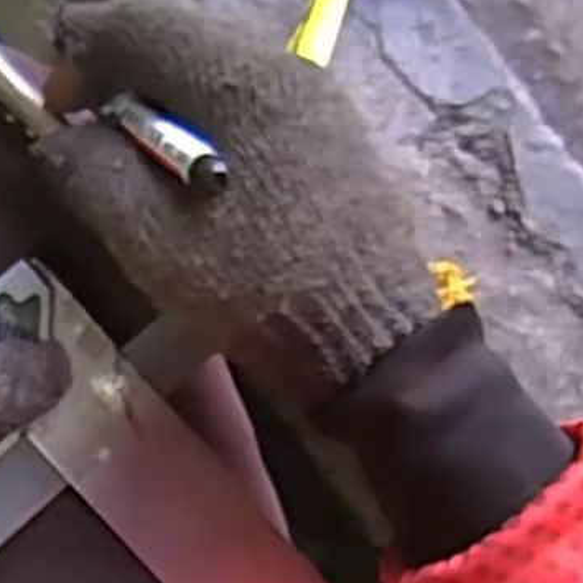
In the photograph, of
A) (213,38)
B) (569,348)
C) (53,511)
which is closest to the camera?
(213,38)

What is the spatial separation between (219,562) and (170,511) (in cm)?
2.5

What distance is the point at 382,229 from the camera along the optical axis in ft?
1.122

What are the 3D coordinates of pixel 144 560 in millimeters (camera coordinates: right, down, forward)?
(-51, 94, 380)

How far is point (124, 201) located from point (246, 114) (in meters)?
0.043

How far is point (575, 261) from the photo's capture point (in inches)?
23.85

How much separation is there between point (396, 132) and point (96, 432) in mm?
280

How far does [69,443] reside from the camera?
0.379m

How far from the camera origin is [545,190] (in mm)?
613

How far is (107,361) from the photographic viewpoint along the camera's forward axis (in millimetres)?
384

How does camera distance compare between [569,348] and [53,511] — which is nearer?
[53,511]

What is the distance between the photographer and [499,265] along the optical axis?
1.991 feet

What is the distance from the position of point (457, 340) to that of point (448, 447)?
0.031 metres

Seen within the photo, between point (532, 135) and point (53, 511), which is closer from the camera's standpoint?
point (53, 511)

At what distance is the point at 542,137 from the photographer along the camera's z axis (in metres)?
0.616

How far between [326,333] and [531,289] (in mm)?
303

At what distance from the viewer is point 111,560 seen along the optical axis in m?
0.379

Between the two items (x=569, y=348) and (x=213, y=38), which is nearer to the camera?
(x=213, y=38)

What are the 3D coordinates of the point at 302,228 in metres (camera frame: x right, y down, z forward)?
(0.002, -0.017, 0.327)

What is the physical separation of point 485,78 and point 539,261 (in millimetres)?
97

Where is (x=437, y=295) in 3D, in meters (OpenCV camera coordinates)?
(0.041, 0.002, 0.336)

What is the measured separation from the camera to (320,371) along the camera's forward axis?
328 mm

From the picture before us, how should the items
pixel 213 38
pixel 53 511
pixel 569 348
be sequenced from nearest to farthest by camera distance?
pixel 213 38 < pixel 53 511 < pixel 569 348
